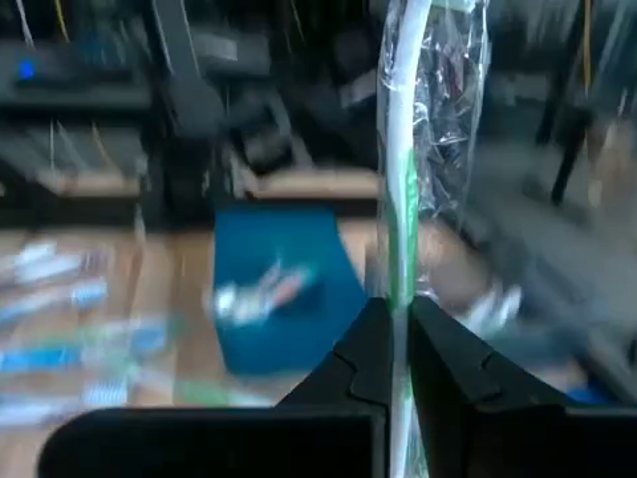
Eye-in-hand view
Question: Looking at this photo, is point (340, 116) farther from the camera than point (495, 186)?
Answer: no

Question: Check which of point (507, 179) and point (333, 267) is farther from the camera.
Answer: point (507, 179)

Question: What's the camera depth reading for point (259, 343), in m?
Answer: 0.3

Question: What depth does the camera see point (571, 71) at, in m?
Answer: 3.3

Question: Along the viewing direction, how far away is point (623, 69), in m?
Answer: 3.3

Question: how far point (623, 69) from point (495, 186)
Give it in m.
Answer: 1.5

